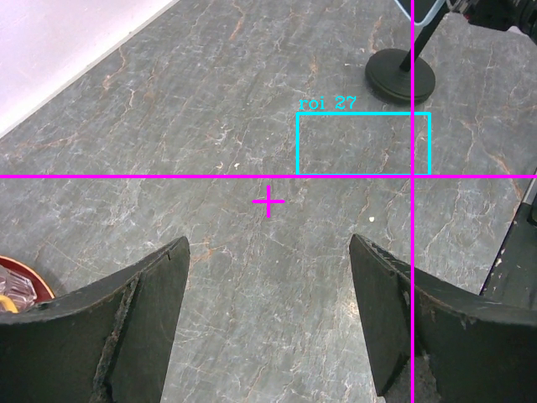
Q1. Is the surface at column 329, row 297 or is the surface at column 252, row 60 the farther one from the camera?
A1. The surface at column 252, row 60

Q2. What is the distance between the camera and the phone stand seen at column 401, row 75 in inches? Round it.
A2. About 20 inches

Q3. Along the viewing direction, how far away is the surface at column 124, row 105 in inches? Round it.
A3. About 21 inches

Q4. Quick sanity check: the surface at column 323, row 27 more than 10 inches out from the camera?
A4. Yep

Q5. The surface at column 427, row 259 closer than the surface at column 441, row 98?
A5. Yep

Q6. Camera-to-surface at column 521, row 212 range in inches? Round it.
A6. About 17 inches

